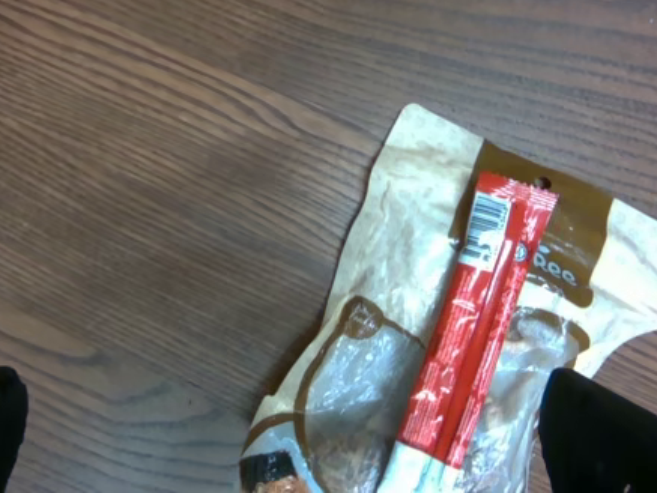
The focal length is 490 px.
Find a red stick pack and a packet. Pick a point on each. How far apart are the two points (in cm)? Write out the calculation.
Red stick pack: pixel (513, 206), depth ≈ 21.4 cm
Packet: pixel (597, 298), depth ≈ 22.1 cm
Difference in the image plane ≈ 5.9 cm
Depth difference = 22.1 − 21.4 = 0.7 cm
Total distance = √(difference in the image plane² + depth difference²) = √(5.9² + 0.7²) = 5.9 cm
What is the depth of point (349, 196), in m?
0.255
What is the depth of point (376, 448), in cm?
22.2
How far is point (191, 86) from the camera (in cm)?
26.1
